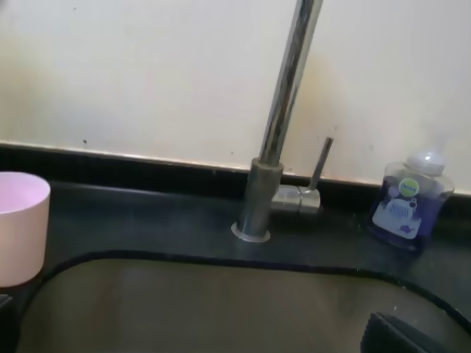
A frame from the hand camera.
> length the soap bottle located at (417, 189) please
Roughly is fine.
Around 13 cm
